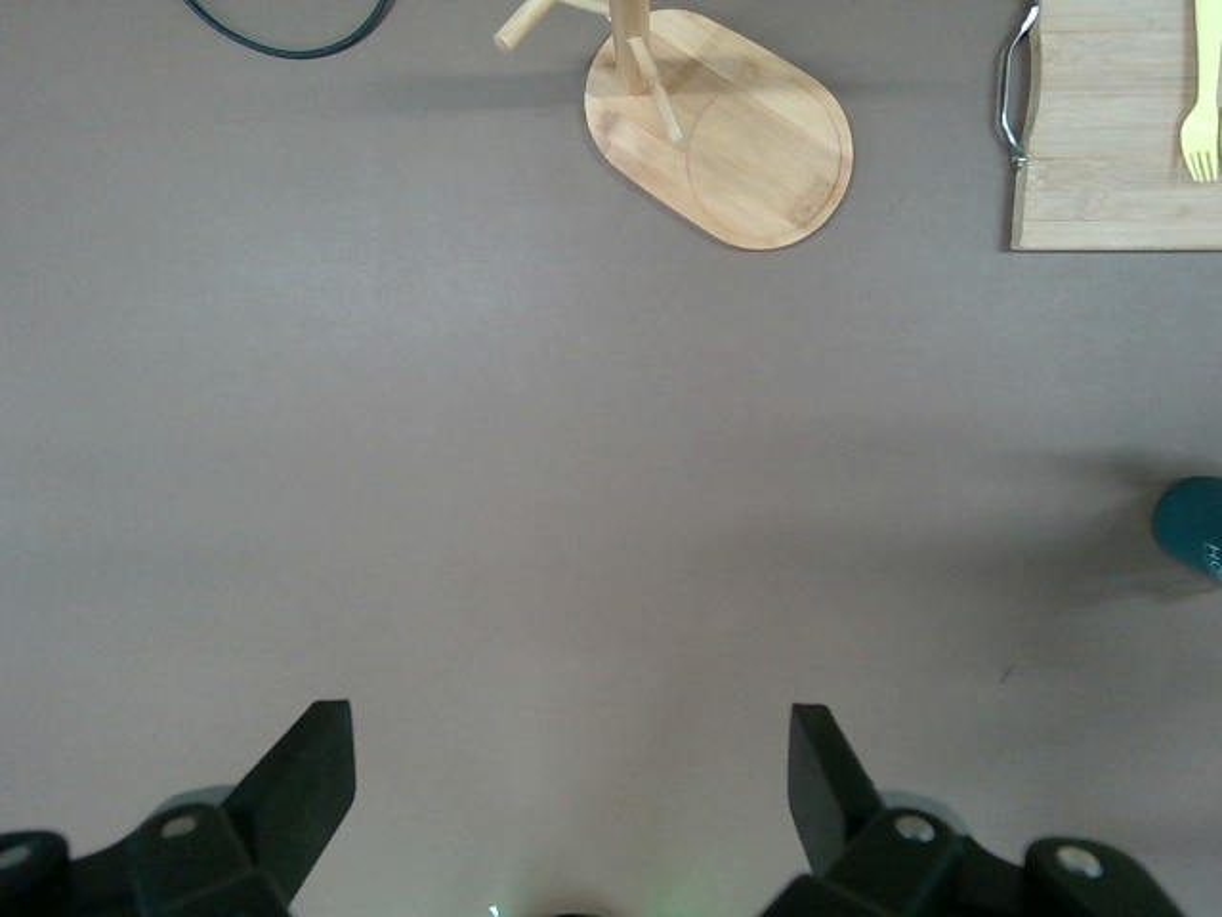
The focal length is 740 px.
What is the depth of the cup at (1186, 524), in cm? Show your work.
Real size ≈ 7.2 cm
Edge pixels: (1186, 478), (1186, 566)
Size in pixels = 566 - 478 = 88 px
Depth = focal length · real size / size in pixels = 740 · 7.2 / 88 = 60.5 cm
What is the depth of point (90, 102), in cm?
59.6
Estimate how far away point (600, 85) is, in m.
0.570
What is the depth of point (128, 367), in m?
0.631
